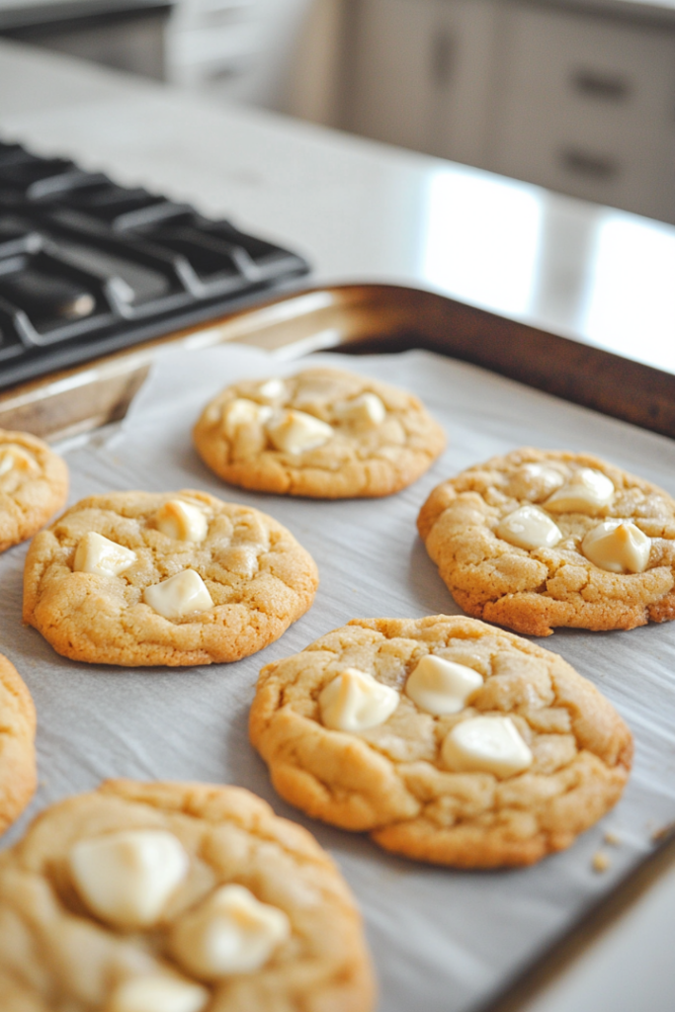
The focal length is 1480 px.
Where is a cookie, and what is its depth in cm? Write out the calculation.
Pixel: (441, 740)
Edges: (253, 707), (627, 773)
Apparent size = √((627 − 253)² + (773 − 707)²) = 380 px
Physical size ≈ 8.2 cm
Depth = focal length × physical size / apparent size = 1480 × 8.2 / 380 = 31.9 cm
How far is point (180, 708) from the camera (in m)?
0.343
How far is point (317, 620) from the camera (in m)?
0.379
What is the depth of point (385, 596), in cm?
38.8
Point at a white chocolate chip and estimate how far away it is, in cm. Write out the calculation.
Pixel: (128, 875)
Edges: (75, 885), (188, 863)
Apparent size = √((188 − 75)² + (885 − 863)²) = 115 px
Physical size ≈ 2.1 cm
Depth = focal length × physical size / apparent size = 1480 × 2.1 / 115 = 27.0 cm
